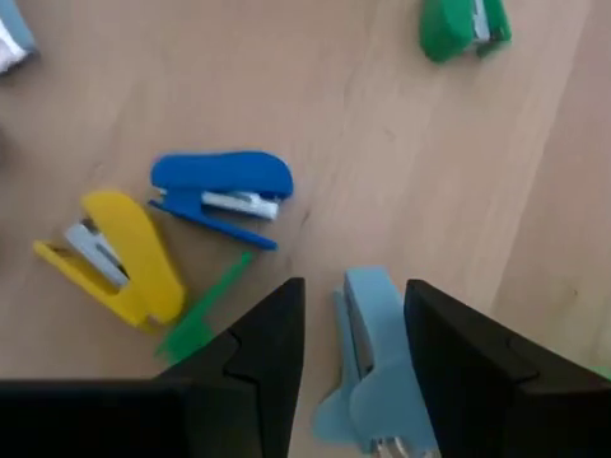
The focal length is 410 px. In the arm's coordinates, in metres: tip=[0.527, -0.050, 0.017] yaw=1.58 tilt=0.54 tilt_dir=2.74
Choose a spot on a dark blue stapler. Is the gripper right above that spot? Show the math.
Dark blue stapler: at (234, 182)
Going straight down, the gripper lands at: (341, 296)
Offset right in the picture ≈ -0.034 m
Offset up in the picture ≈ 0.031 m
Picture right, in the arm's axes = (cos(yaw), sin(yaw)) = (cos(1.58), sin(1.58)) = (-0.009, 1.000)
Picture up, in the arm's axes = (-sin(yaw), cos(yaw)) = (-1.000, -0.009)
Move = offset right × picture right + offset up × picture up = -0.034 × (-0.009, 1.000) + 0.031 × (-1.000, -0.009) = (-0.031, -0.034) m
Target = tip + move = (0.527, -0.050) + (-0.031, -0.034) = (0.496, -0.084) m
Length of the move = √((-0.031)² + (-0.034)²) = 0.046 m
Lined up (within 0.02 m)? 0.046 ≥ 0.02, so no
